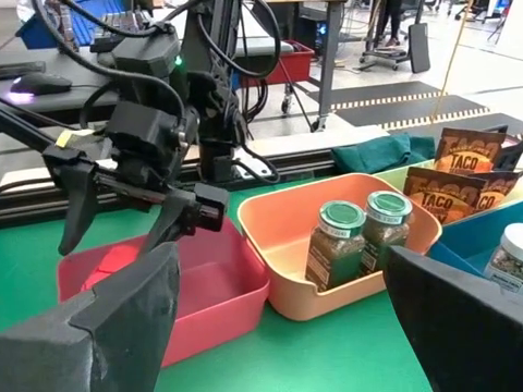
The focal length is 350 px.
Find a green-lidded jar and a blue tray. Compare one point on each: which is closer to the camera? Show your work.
Green-lidded jar: pixel (336, 249), depth ≈ 34.4 cm
Blue tray: pixel (466, 245), depth ≈ 43.5 cm
Comparison: 34.4 < 43.5
Closer to the camera: green-lidded jar
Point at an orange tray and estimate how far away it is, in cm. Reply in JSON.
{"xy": [277, 216], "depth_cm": 44.3}
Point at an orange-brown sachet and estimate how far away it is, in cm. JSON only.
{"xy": [445, 192], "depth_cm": 40.6}
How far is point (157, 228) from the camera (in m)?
0.31
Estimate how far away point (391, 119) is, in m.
3.07
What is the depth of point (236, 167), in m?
0.59
